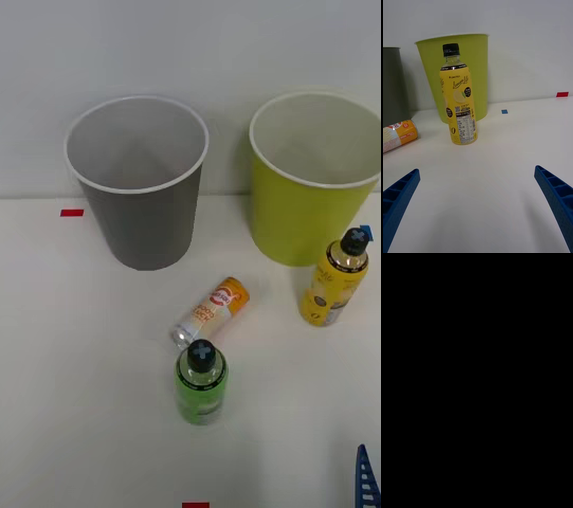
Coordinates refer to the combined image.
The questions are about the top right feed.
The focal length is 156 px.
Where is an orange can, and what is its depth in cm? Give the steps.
Pixel: (398, 135)
Endpoints: (392, 124), (401, 145)
Size in pixels = √((401 - 392)² + (145 - 124)²) = 23 px
Real size ≈ 5.2 cm
Distance from the camera = focal length · real size / size in pixels = 156 · 5.2 / 23 = 35.3 cm
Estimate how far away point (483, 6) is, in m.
0.472
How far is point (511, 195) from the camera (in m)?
0.218
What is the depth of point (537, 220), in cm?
18.3
